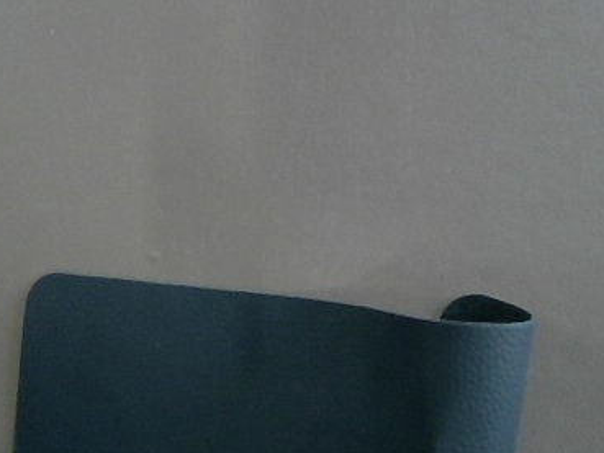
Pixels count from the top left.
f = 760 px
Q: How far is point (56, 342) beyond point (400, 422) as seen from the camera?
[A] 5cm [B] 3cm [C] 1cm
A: A
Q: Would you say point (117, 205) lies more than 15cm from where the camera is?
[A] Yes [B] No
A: A
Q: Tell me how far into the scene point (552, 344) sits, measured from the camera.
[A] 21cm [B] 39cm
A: A
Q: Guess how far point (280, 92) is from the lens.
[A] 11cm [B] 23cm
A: B
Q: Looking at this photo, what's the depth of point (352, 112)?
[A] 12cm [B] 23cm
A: B
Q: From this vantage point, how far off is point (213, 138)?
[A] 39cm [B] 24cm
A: B
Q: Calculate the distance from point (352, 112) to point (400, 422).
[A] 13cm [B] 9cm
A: B
